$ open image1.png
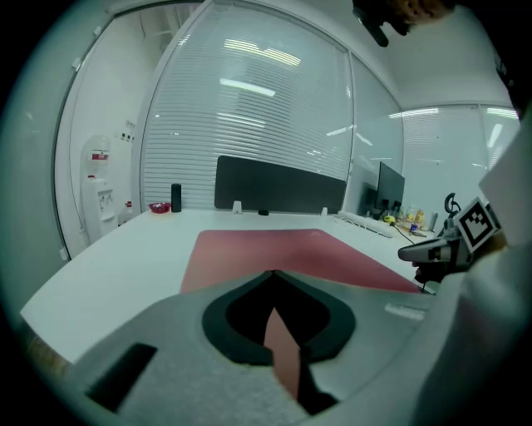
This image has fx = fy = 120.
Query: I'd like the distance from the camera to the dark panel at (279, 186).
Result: 61.3cm
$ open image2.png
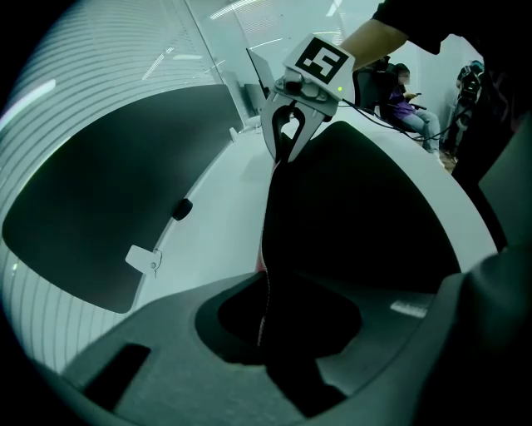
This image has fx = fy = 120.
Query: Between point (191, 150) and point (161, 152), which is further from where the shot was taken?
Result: Point (191, 150)
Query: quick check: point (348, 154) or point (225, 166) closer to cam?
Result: Point (348, 154)
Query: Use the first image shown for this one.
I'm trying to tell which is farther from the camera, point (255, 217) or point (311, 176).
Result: Point (311, 176)
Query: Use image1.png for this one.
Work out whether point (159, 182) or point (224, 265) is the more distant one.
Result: Point (159, 182)
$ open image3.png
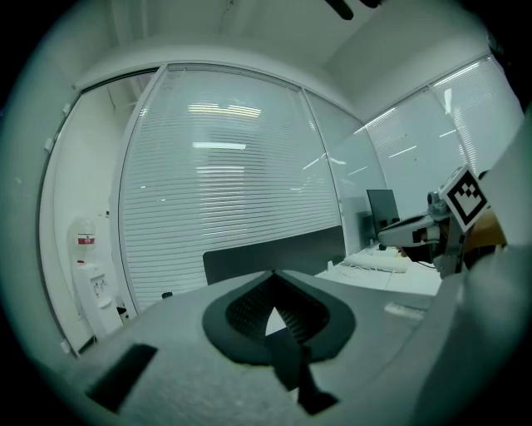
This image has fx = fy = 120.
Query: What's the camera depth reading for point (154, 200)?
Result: 41.0cm
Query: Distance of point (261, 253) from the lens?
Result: 52.2cm
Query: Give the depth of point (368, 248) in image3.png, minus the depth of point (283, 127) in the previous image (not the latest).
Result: 40.1cm
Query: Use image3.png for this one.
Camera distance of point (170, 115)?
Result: 45.7cm
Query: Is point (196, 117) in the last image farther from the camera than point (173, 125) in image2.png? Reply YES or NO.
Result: YES
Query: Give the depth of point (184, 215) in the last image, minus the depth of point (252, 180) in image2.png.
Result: 20.7cm
